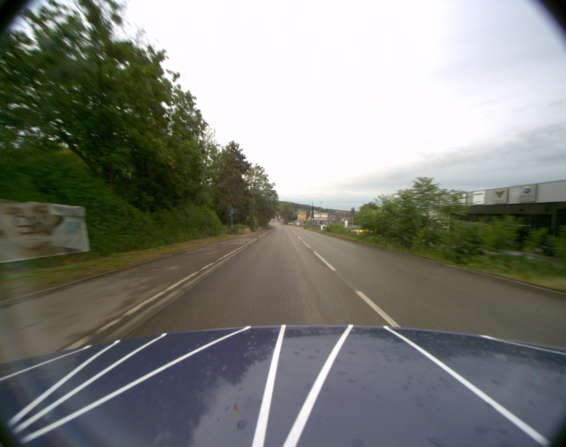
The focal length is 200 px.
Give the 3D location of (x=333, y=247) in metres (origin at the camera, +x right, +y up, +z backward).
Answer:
(3.34, -1.44, -13.39)

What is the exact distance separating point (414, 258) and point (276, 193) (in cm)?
3940

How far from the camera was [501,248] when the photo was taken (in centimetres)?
651

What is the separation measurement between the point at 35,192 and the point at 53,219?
2.79 feet

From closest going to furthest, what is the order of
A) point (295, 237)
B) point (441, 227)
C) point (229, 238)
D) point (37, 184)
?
point (37, 184) < point (441, 227) < point (229, 238) < point (295, 237)

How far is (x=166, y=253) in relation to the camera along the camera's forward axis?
936 centimetres

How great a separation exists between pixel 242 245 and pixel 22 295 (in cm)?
994

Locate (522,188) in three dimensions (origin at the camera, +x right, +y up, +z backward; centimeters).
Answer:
(1804, 282, -1503)

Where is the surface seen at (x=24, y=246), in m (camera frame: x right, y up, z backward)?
(-6.48, -0.51, -4.96)

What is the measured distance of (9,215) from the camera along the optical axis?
188 inches

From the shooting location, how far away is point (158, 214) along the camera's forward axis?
1096 cm

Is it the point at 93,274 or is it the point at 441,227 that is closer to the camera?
the point at 93,274

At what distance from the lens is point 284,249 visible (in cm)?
1206

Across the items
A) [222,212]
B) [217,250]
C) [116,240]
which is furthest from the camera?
[222,212]

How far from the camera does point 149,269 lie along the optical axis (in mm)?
6562

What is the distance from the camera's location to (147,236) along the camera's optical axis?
9.59m

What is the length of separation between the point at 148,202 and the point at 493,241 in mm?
14196

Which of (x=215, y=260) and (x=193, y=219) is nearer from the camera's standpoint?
(x=215, y=260)

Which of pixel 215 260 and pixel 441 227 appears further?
pixel 441 227

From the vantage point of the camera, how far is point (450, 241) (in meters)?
7.38

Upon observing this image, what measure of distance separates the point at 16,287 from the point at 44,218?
1.99m

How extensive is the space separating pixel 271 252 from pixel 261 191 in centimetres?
3632

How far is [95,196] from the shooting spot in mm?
6779
